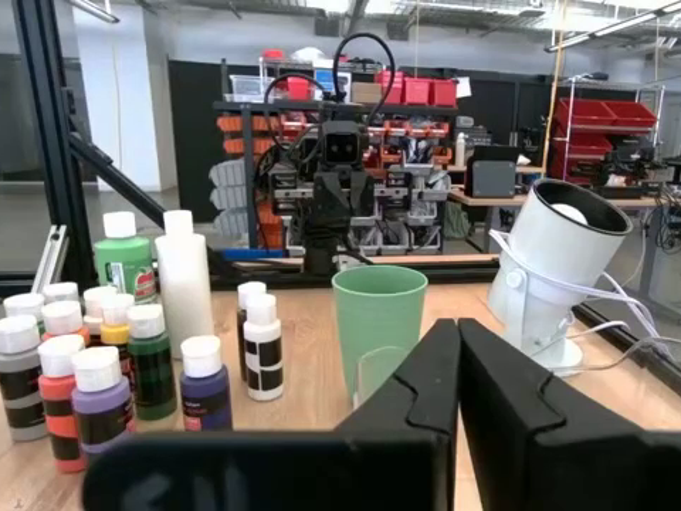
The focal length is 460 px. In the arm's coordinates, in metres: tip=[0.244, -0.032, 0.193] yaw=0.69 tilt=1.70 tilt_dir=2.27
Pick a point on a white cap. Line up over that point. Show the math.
White cap: at (14, 331)
Going straight down, the gripper lands: below the picture
Gap right in the picture ≈ -0.317 m
Gap up in the picture ≈ 0.230 m
Picture right, in the arm's axes = (cos(yaw), sin(yaw)) = (cos(0.69), sin(0.69)) = (0.771, 0.637)
Picture up, in the arm's axes = (-sin(yaw), cos(yaw)) = (-0.637, 0.771)
Move = gap right × picture right + gap up × picture up = -0.317 × (0.771, 0.637) + 0.230 × (-0.637, 0.771) = (-0.391, -0.025) m
Target = tip + move = (0.244, -0.032) + (-0.391, -0.025) = (-0.147, -0.057) m
Distance to move = √((-0.391)² + (-0.025)²) = 0.392 m
Already lined up (within 0.02 m)? 0.392 ≥ 0.02, so no
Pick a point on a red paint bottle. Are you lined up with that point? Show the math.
Red paint bottle: at (61, 347)
Going straight down, the gripper lands: below the picture
Gap right in the picture ≈ -0.260 m
Gap up in the picture ≈ 0.202 m
Picture right, in the arm's axes = (cos(yaw), sin(yaw)) = (cos(0.69), sin(0.69)) = (0.771, 0.637)
Picture up, in the arm's axes = (-sin(yaw), cos(yaw)) = (-0.637, 0.771)
Move = gap right × picture right + gap up × picture up = -0.260 × (0.771, 0.637) + 0.202 × (-0.637, 0.771) = (-0.329, -0.010) m
Target = tip + move = (0.244, -0.032) + (-0.329, -0.010) = (-0.085, -0.042) m
Distance to move = √((-0.329)² + (-0.010)²) = 0.329 m
Lined up (within 0.02 m)? 0.329 ≥ 0.02, so no
